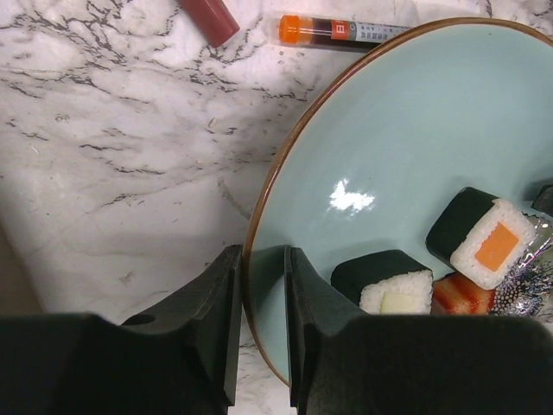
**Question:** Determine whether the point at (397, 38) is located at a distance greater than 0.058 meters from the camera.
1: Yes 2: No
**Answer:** 1: Yes

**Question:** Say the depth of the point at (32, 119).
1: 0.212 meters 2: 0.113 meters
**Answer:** 2: 0.113 meters

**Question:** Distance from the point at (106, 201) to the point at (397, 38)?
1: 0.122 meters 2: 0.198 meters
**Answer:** 1: 0.122 meters

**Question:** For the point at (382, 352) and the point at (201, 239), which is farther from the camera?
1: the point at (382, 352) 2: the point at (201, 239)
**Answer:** 2: the point at (201, 239)

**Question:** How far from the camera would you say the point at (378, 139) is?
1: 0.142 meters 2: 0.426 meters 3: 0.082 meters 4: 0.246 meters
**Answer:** 1: 0.142 meters

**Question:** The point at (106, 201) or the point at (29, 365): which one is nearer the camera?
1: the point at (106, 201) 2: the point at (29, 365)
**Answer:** 2: the point at (29, 365)

